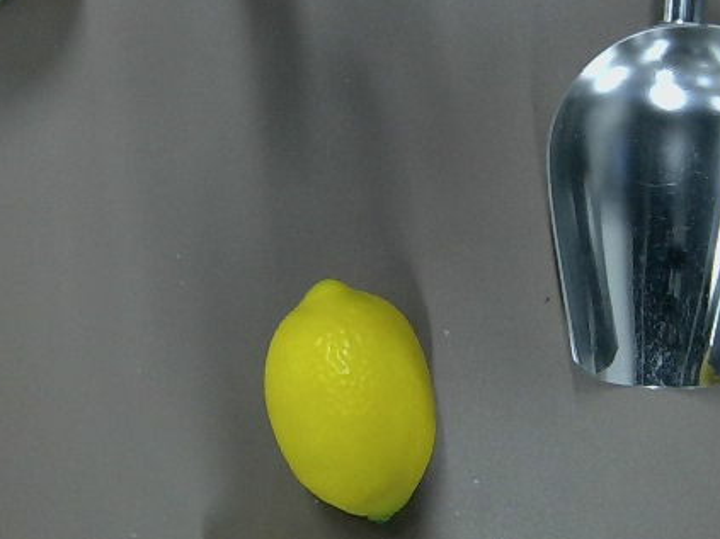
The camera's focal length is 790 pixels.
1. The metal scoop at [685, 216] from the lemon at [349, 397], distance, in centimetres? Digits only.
14.6
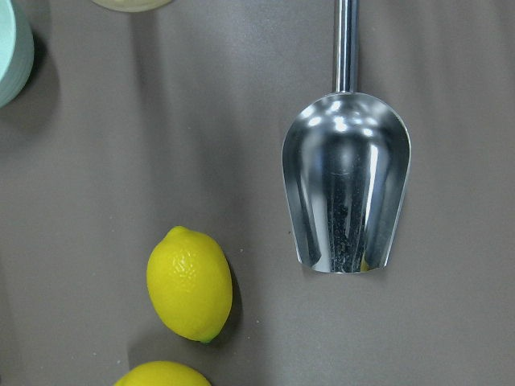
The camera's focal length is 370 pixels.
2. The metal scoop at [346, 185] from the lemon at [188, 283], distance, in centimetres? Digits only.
14.1
